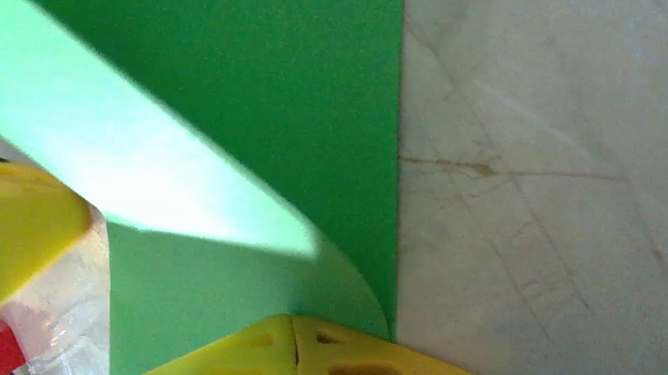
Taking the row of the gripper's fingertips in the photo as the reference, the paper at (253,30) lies above it.
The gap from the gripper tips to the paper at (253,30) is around 6 cm.
